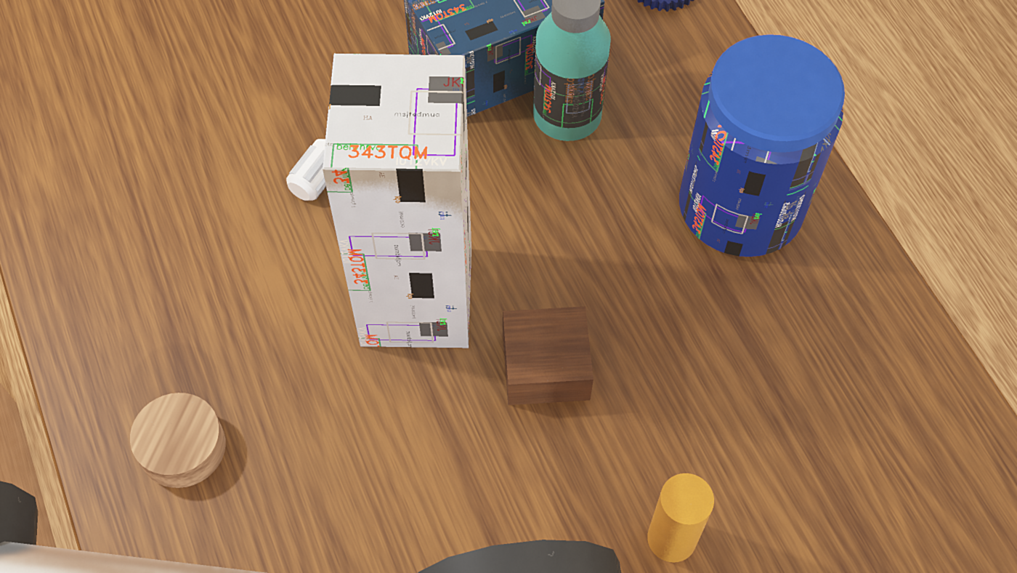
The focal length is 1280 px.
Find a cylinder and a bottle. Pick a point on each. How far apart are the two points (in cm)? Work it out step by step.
Cylinder: at (178, 440), depth ≈ 74.7 cm
Bottle: at (571, 70), depth ≈ 81.1 cm
Offset in the image plane ≈ 32.6 cm
Depth offset = 81.1 - 74.7 = 6.4 cm
Distance = √(offset in the image plane² + depth offset²) = √(32.6² + 6.4²) = 33.2 cm
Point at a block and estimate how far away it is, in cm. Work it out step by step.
Position in the image: (547, 355)
Edges: (545, 308), (550, 402)
Size in pixels = √((550 - 545)² + (402 - 308)²) = 94 px
Real size ≈ 5.7 cm
Distance = focal length · real size / size in pixels = 1280 · 5.7 / 94 = 77.6 cm
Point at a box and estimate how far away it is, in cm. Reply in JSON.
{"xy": [402, 195], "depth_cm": 64.8}
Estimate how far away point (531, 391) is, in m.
0.768
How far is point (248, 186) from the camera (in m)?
0.859
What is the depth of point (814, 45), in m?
2.037
